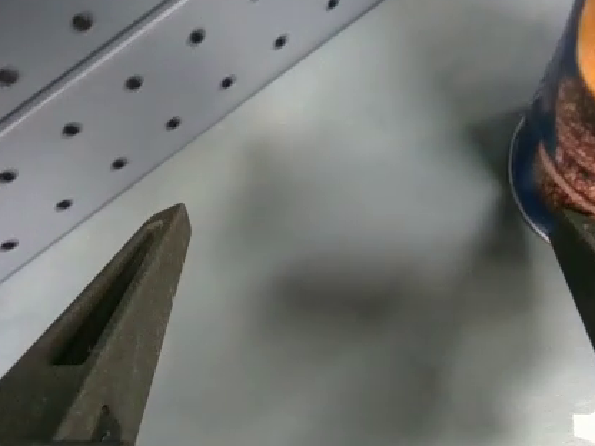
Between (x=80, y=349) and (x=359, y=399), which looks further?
(x=359, y=399)

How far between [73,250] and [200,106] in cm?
7.8

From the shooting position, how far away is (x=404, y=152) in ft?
0.56

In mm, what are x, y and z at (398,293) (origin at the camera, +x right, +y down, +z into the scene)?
(33, 24, 152)

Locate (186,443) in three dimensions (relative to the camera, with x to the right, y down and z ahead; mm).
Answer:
(-36, 73, 154)

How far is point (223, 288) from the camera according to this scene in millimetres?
170

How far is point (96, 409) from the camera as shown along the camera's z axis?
0.08 m

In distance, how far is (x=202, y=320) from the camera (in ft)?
0.55

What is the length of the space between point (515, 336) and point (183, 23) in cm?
14.3

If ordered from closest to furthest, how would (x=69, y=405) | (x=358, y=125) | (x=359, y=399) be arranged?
(x=69, y=405), (x=359, y=399), (x=358, y=125)

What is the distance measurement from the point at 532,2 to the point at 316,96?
9.0 centimetres

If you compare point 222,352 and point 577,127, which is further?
point 222,352

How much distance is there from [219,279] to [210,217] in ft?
0.08

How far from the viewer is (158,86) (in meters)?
0.17

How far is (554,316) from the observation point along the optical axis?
0.14 meters

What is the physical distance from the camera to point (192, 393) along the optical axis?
160 mm

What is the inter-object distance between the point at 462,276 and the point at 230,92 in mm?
112

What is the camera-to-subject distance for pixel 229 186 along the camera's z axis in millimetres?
185

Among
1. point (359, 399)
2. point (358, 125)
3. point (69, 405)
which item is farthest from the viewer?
point (358, 125)

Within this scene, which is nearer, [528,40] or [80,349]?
[80,349]

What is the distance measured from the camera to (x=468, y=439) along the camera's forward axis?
131 mm

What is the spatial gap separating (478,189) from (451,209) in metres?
0.01

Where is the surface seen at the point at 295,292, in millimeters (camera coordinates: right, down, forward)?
(-1, 24, 162)
